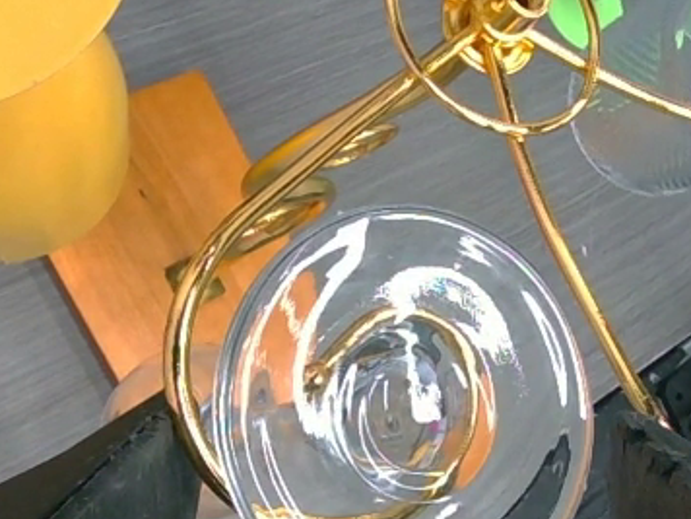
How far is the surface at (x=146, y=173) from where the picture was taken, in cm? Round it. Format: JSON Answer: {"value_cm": 46}
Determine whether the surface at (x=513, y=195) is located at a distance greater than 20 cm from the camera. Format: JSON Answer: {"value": true}
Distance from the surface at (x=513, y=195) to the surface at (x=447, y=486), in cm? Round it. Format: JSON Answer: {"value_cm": 47}
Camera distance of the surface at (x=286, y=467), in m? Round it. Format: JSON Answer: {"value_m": 0.12}
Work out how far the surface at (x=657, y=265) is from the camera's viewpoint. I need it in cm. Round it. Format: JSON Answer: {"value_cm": 61}
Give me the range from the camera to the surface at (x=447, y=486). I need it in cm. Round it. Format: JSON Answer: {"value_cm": 12}
